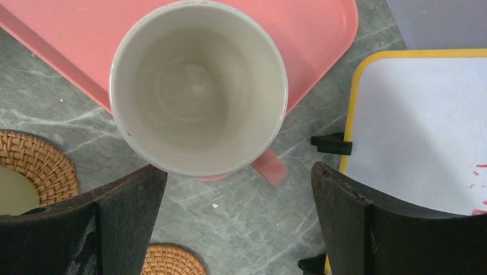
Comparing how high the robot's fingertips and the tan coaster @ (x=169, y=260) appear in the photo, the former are higher.
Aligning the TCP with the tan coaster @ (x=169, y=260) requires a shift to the left.
